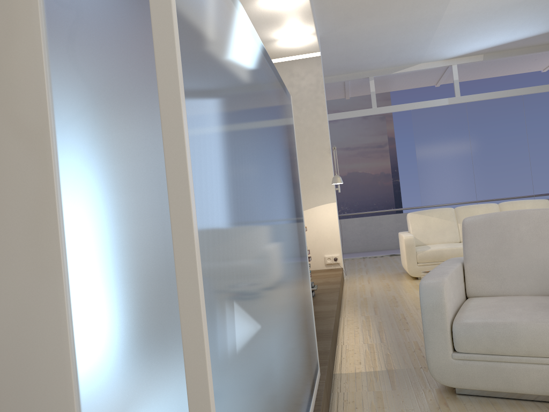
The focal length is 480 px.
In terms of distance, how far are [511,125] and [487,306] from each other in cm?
738

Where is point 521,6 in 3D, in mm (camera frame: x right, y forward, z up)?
(3495, 6731, 2827)

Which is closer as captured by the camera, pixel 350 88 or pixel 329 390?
pixel 329 390

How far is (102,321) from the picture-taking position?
2.48 ft

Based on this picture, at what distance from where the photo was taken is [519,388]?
2.19 metres

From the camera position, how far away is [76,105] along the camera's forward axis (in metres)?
0.76

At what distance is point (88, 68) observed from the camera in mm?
762

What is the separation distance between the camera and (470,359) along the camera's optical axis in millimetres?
2293

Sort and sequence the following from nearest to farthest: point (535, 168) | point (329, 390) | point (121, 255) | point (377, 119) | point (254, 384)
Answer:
point (121, 255), point (254, 384), point (329, 390), point (535, 168), point (377, 119)

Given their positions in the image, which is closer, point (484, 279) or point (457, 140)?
point (484, 279)

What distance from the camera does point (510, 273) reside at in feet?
8.83

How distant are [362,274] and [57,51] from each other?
6501mm

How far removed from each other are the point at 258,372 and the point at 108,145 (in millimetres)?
595

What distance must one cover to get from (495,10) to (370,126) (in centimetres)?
891

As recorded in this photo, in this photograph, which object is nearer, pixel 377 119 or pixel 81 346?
pixel 81 346

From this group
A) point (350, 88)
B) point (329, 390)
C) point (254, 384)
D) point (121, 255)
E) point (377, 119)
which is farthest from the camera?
point (377, 119)

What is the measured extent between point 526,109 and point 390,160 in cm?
791

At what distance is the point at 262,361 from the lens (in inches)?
43.7

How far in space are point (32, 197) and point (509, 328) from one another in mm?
2137

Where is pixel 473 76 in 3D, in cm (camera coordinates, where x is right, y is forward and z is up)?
(421, 1007, 273)

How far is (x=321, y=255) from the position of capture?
6.73 m

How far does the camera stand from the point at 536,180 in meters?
8.70

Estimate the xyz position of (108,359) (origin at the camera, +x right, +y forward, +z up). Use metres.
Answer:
(-0.26, 0.75, -0.24)
